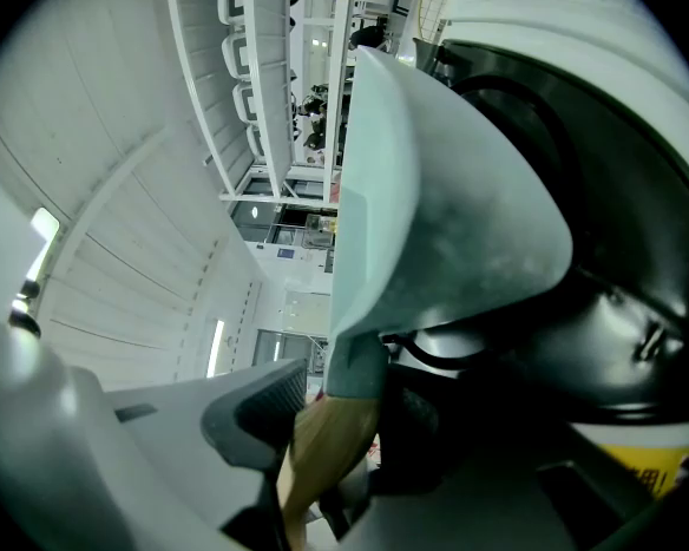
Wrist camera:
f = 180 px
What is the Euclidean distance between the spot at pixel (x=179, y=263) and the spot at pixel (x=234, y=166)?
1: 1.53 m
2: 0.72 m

1

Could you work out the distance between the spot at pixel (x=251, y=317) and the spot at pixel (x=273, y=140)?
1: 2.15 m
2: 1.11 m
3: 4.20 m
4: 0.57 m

3

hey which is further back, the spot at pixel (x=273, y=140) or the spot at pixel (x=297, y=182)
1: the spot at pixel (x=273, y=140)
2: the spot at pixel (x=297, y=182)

2

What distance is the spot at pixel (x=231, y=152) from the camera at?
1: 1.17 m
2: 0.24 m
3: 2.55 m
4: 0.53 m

1

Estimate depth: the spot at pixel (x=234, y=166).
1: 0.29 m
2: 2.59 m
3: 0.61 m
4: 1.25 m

4

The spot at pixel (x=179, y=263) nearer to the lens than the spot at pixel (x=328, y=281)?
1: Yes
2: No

1

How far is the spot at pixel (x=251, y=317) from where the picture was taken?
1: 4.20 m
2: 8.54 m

1

